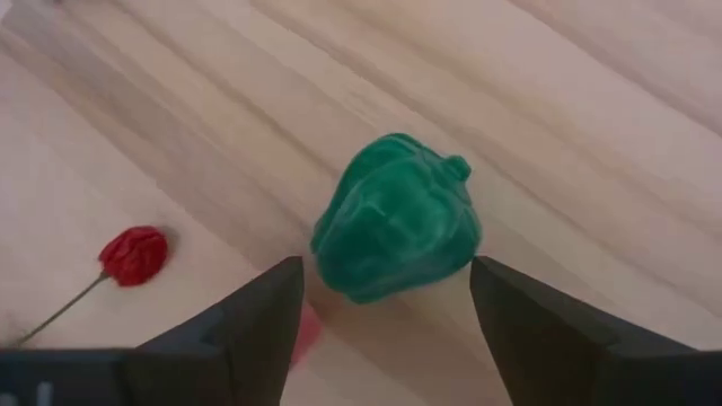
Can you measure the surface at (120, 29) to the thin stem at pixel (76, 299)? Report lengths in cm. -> 12.4 cm.
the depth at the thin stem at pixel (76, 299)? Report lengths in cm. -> 16.2 cm.
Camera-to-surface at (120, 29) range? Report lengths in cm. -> 16.6 cm.
